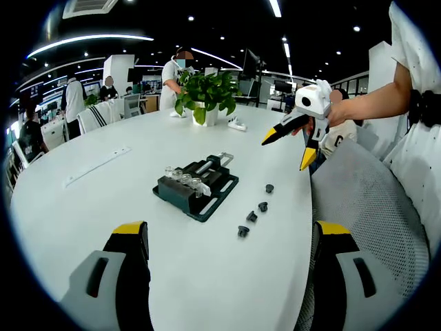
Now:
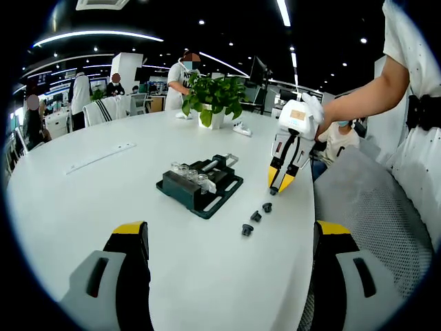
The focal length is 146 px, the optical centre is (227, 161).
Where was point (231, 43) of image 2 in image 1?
[222, 37]
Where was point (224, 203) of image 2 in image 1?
[220, 204]
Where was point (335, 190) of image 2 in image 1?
[332, 185]
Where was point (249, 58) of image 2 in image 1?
[242, 51]
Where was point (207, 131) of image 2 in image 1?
[201, 129]
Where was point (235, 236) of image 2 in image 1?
[231, 237]
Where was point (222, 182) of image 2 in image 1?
[217, 183]
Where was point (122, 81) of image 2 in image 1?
[115, 83]
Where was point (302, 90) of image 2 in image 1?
[297, 80]
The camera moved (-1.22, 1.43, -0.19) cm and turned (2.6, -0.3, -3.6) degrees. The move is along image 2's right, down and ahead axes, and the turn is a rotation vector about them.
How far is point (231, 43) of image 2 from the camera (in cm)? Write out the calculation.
Match in image 1: (222, 37)
Lens distortion: too large to triangulate
Depth by eye ≈ 328.1 cm
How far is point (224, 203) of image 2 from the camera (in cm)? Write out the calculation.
Match in image 1: (220, 204)
Lens distortion: small
Corrected for the turn = (220, 204) rotated by (-2.6, 0.3, 3.6) degrees = (218, 211)
Disparity in y = 211 - 203 = 8 px, too small to triangulate
Depth by eye ≈ 26.8 cm
